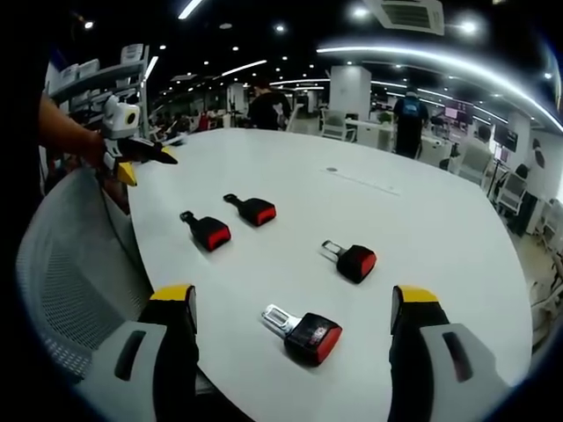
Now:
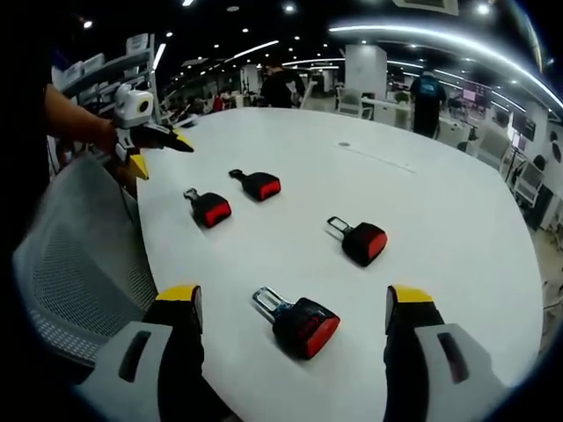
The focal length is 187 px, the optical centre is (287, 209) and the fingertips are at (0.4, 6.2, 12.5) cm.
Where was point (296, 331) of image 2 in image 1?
[306, 341]
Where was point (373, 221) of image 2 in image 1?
[362, 243]
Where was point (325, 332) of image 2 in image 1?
[330, 341]
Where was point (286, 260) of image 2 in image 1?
[287, 281]
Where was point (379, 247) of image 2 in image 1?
[370, 266]
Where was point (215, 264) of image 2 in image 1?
[220, 285]
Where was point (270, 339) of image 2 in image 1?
[281, 351]
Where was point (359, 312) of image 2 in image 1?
[358, 323]
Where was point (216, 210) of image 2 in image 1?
[217, 234]
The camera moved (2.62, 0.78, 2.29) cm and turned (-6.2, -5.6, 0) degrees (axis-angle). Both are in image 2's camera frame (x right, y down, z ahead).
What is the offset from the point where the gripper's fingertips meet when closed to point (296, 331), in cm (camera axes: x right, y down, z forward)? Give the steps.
Same point in image 1: (306, 341)
Lens distortion: too large to triangulate
Depth by eye ~ 13.2 cm
Right of the camera ~ 0.8 cm
Down from the camera ~ 10.2 cm
Offset = (right, down, depth) - fingertips = (0.8, 10.2, 13.2) - (0.4, 6.2, 12.5) = (0.4, 4.0, 0.7) cm
Between the fingers? no
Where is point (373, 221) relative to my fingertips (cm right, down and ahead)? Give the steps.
Same point in image 1: (362, 243)
Lens distortion: too large to triangulate
Depth by eye ~ 29.7 cm
Right of the camera ~ 14.9 cm
Down from the camera ~ 2.0 cm
Offset = (right, down, depth) - fingertips = (14.9, 2.0, 29.7) - (0.4, 6.2, 12.5) = (14.5, -4.2, 17.2) cm
Between the fingers? no
